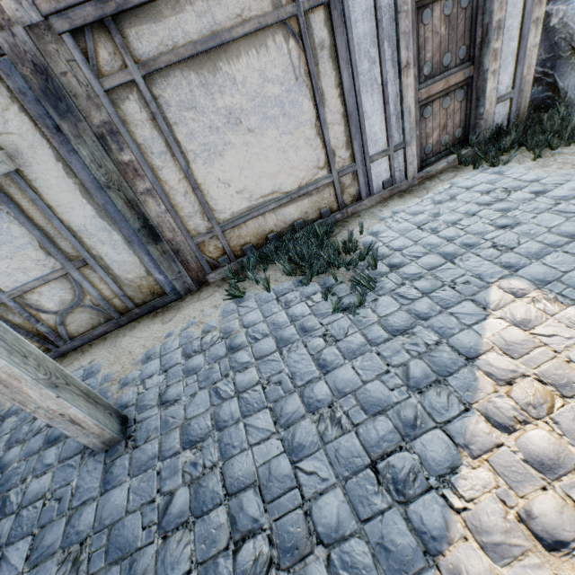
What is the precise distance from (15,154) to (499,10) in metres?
5.77

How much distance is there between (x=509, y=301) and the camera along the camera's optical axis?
7.99ft

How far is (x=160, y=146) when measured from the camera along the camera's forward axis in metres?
3.17

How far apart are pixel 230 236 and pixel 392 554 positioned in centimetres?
350

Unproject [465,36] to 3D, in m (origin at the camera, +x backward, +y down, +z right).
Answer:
(-3.78, -3.30, 2.35)

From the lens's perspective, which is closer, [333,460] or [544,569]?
[544,569]

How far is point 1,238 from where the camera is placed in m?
3.08

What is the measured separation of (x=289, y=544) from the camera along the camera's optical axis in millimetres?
1677

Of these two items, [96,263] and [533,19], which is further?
[533,19]

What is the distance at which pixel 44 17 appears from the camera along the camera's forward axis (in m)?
2.40

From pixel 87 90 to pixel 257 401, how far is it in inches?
130

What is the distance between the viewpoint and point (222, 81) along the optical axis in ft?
10.0

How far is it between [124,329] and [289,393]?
2775 millimetres

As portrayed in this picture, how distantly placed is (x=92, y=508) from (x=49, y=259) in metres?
2.64

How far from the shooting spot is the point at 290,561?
1.62 meters

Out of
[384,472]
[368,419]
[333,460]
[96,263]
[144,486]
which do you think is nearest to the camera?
[384,472]

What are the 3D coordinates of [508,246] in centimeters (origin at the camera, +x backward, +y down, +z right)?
(-292, -41, 224)

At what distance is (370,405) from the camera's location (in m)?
2.14

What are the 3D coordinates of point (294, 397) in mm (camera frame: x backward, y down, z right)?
(-2385, 913, 56)

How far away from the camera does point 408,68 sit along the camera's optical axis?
3.57 meters

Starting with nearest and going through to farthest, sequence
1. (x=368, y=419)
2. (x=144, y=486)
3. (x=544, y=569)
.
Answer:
1. (x=544, y=569)
2. (x=368, y=419)
3. (x=144, y=486)

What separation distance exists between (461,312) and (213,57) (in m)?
3.45
